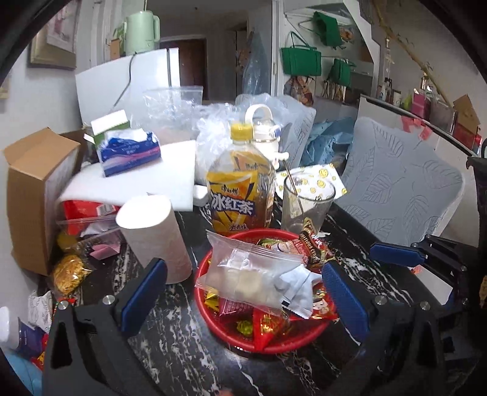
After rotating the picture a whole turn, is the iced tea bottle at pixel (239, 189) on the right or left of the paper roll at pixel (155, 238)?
right
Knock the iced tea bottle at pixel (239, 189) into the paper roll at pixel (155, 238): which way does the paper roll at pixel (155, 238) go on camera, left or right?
left
